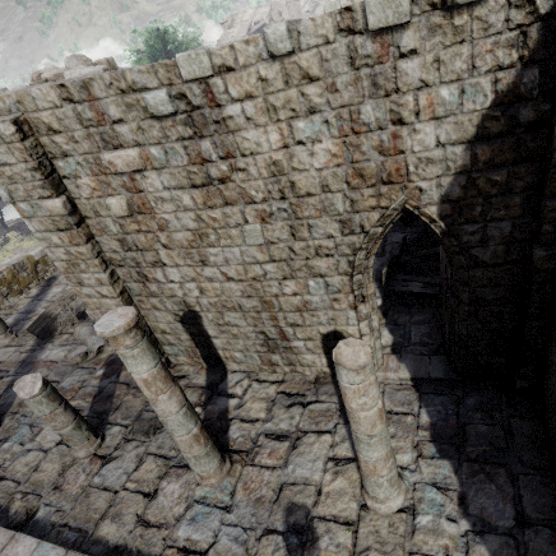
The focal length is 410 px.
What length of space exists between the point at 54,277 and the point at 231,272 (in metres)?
14.0

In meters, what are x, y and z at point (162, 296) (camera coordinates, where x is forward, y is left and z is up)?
(9.95, 2.65, -0.48)

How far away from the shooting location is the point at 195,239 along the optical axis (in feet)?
28.3

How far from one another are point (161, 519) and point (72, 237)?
5992 mm

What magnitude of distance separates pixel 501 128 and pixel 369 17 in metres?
2.29

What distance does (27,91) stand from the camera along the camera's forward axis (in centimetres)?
796

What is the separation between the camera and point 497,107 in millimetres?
5414

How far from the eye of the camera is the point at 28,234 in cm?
3396

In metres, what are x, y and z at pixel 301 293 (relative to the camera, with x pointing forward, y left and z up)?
(8.49, -0.53, -0.36)

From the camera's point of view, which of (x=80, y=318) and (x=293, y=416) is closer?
(x=293, y=416)

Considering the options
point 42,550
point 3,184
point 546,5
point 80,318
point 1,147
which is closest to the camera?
point 546,5

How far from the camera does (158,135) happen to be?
7.61 m

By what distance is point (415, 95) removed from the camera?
574cm

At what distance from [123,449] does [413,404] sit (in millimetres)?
6533

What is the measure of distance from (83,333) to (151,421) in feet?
16.7

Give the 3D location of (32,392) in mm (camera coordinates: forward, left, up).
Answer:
(8569, 4823, -2318)

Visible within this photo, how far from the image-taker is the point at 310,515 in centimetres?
672

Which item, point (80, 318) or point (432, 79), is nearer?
point (432, 79)

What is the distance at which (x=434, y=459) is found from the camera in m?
6.88

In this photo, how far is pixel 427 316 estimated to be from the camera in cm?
1017

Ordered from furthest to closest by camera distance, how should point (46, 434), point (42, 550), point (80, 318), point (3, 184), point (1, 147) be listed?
point (80, 318)
point (46, 434)
point (3, 184)
point (1, 147)
point (42, 550)

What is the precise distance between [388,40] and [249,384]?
770 cm

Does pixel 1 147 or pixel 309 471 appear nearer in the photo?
pixel 309 471
